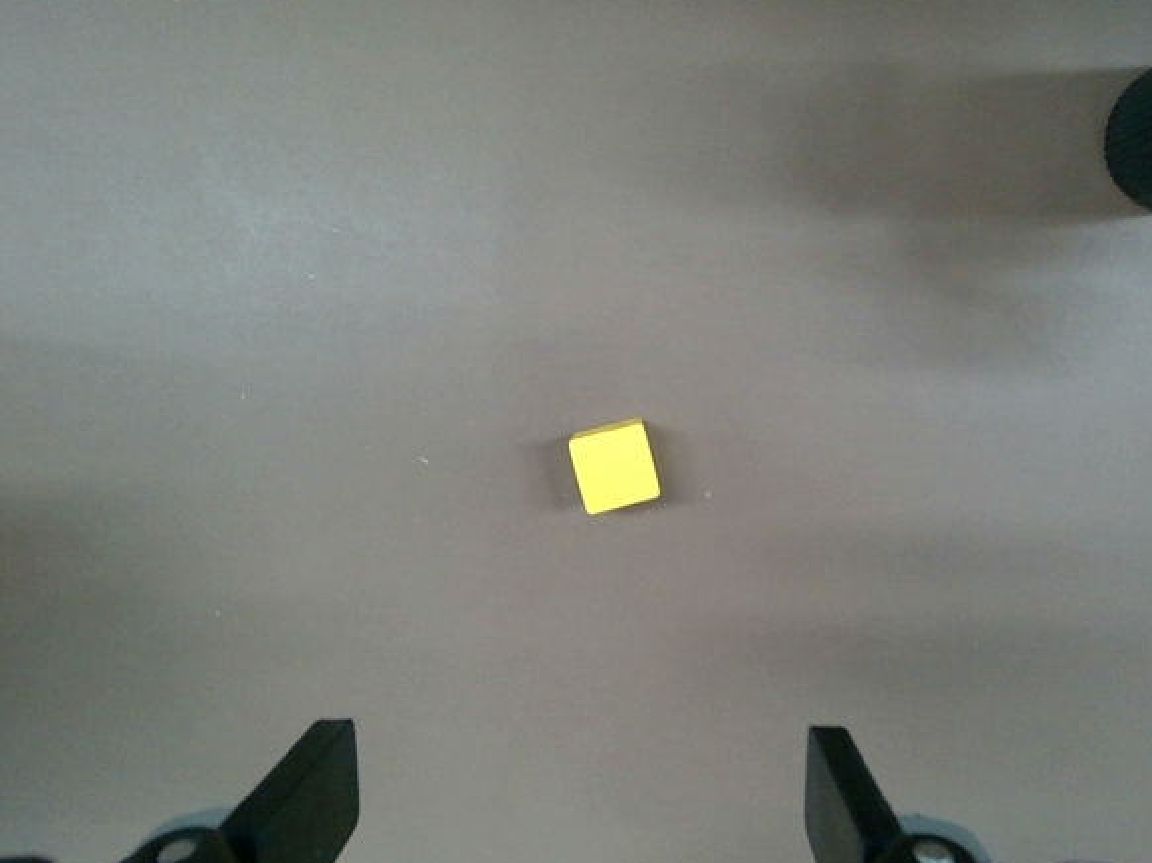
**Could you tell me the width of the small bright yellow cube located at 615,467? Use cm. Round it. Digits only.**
5

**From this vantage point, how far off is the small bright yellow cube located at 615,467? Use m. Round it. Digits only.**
0.48

